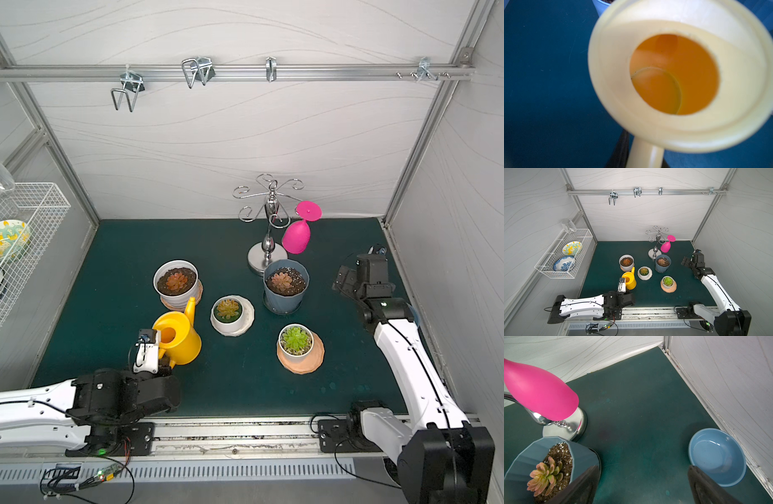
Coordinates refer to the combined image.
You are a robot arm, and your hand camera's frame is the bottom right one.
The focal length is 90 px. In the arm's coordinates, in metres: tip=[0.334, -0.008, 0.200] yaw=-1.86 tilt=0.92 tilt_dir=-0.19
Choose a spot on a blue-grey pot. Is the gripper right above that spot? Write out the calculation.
Blue-grey pot: at (584, 459)
Where the gripper would land: (650, 469)
Error right in the image ≈ -0.137 m
Error up in the image ≈ 0.020 m
Image right, in the arm's axes = (cos(yaw), sin(yaw)) = (cos(-1.86), sin(-1.86)) = (-0.285, -0.958)
Image up, in the arm's axes = (-sin(yaw), cos(yaw)) = (0.958, -0.285)
Move = error right · image right + error up · image up = -0.137 · (-0.285, -0.958) + 0.020 · (0.958, -0.285) = (0.058, 0.126) m
Goal = tip + move = (0.334, -0.008) + (0.058, 0.126) = (0.392, 0.118) m
Distance to move = √(0.058² + 0.126²) = 0.139 m
Lined up (within 0.02 m)? 0.139 ≥ 0.02, so no
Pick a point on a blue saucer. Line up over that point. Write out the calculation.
Blue saucer: at (716, 456)
Where the gripper would land: (650, 469)
Error right in the image ≈ 0.179 m
Error up in the image ≈ 0.031 m
Image right, in the arm's axes = (cos(yaw), sin(yaw)) = (cos(-1.86), sin(-1.86)) = (-0.285, -0.958)
Image up, in the arm's axes = (-sin(yaw), cos(yaw)) = (0.958, -0.285)
Move = error right · image right + error up · image up = 0.179 · (-0.285, -0.958) + 0.031 · (0.958, -0.285) = (-0.021, -0.180) m
Goal = tip + move = (0.334, -0.008) + (-0.021, -0.180) = (0.313, -0.188) m
Distance to move = √((-0.021)² + (-0.180)²) = 0.181 m
Lined up before the move (within 0.02 m)? 0.181 ≥ 0.02, so no
